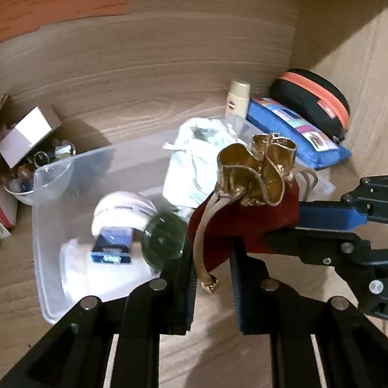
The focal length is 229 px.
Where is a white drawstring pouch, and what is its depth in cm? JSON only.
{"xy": [201, 155], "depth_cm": 19.9}
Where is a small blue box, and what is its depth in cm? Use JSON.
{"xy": [111, 246], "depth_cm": 13.8}
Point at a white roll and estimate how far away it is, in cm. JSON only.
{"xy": [124, 211], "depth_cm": 17.2}
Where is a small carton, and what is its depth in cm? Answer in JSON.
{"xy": [26, 132], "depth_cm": 18.0}
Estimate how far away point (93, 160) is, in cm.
21.4
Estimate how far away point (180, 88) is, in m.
0.33
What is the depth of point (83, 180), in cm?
22.2
